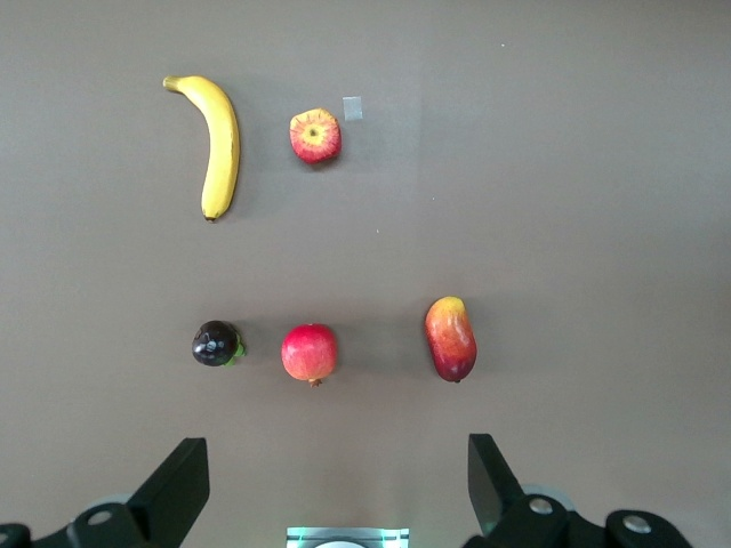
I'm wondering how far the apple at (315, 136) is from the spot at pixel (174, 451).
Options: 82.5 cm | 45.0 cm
45.0 cm
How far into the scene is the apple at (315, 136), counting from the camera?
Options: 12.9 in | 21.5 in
21.5 in
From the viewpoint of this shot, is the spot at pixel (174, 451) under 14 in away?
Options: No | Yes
Yes
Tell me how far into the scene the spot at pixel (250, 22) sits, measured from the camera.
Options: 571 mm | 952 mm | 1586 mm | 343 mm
571 mm
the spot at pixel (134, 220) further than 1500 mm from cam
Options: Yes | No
No
